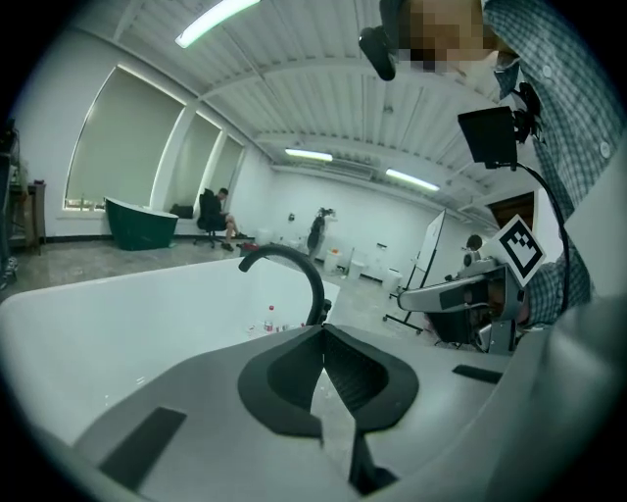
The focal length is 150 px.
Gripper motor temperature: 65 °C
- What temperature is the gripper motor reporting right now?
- The gripper motor is reporting 65 °C.
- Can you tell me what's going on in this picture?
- A fisheye view from a gripper shows a bright showroom-like space with bathtubs, a black curved faucet, someone seated by the windows, and a person in a checked shirt close to the camera.
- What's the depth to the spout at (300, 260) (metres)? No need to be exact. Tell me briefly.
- 0.3 m from the camera.
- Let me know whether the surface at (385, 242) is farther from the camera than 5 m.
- No
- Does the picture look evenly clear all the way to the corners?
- No, the wide fisheye view is distorted and fades to black at the corners.
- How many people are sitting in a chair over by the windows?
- Just one.
